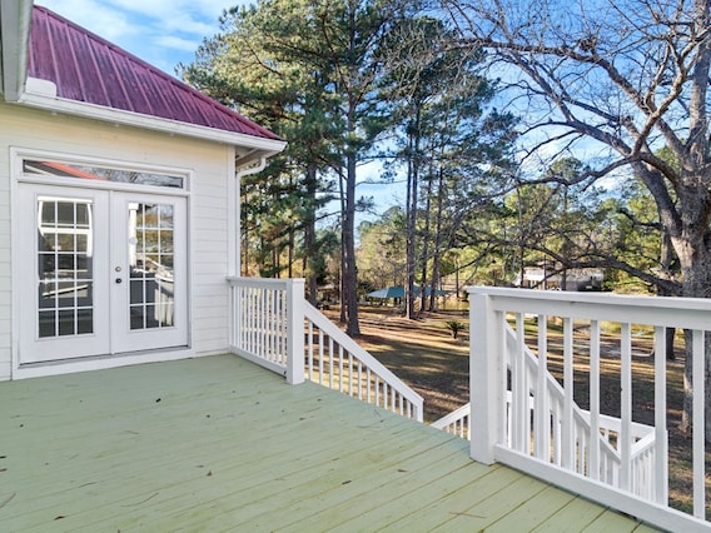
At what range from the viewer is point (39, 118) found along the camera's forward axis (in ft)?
12.6

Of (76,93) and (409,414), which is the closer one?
(76,93)

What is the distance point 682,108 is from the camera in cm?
756

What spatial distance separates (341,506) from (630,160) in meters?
7.07

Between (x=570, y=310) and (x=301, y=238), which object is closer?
(x=570, y=310)

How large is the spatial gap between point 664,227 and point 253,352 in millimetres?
8149

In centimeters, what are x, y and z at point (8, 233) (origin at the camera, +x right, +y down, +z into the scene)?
(-314, -30, 371)

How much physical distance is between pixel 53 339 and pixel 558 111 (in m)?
7.89

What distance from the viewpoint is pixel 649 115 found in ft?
20.9

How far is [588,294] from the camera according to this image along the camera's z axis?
197 centimetres

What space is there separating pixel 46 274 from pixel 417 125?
10054 millimetres

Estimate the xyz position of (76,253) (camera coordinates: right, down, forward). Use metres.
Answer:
(-2.75, -0.13, 4.08)

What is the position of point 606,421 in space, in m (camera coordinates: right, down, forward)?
(2.48, 1.53, 4.29)

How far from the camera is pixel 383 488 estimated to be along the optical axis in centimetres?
212

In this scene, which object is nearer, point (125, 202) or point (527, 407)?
point (527, 407)

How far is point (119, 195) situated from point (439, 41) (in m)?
4.97

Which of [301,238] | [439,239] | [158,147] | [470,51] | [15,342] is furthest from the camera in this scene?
[301,238]

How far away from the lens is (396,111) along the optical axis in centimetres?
935

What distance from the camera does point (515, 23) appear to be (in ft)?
21.0

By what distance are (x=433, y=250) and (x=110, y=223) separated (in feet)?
16.9

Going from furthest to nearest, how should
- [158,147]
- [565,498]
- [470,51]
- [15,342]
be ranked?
[470,51] → [158,147] → [15,342] → [565,498]

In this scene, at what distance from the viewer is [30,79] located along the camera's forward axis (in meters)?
3.52

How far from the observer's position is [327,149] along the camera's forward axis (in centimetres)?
1149
